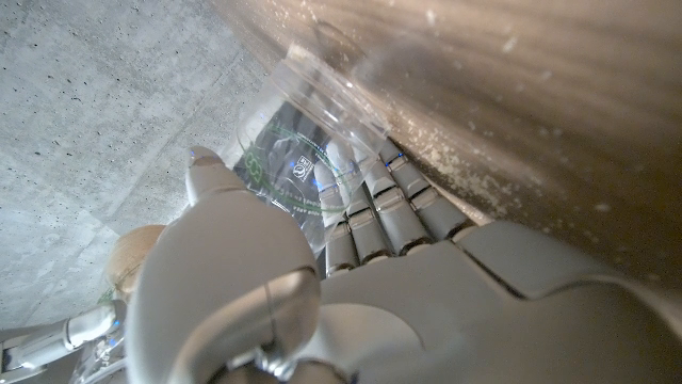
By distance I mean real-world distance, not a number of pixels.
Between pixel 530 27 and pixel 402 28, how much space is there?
0.110 feet

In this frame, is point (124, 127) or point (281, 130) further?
point (124, 127)

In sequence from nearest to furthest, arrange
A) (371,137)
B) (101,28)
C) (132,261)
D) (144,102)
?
(371,137)
(132,261)
(101,28)
(144,102)

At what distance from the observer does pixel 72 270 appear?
2.897ft

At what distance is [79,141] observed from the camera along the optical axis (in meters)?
0.68

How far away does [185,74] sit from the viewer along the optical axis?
2.392ft

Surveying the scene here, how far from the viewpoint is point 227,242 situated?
0.06 meters

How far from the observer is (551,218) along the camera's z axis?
0.245 feet

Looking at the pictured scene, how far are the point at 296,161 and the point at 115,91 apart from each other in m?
0.84

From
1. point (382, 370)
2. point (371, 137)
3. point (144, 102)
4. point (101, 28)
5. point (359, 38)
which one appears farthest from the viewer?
point (144, 102)

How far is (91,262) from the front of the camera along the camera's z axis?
90.6 centimetres

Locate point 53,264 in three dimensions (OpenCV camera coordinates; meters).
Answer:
(-0.985, 0.211, 0.829)

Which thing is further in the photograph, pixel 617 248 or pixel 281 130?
pixel 281 130

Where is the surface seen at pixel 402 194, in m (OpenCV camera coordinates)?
(0.031, -0.001, 0.110)

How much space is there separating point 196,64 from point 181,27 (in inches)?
3.61

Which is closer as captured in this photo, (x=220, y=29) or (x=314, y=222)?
(x=314, y=222)

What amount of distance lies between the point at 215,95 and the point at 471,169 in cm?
91.0

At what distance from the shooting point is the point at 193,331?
46mm

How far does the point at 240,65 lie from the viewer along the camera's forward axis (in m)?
0.80

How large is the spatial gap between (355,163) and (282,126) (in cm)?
3.7

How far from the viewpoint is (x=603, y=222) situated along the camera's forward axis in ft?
0.19

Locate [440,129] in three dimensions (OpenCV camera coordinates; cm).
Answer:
(4.0, -2.4, 9.0)

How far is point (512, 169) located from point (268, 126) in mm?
94
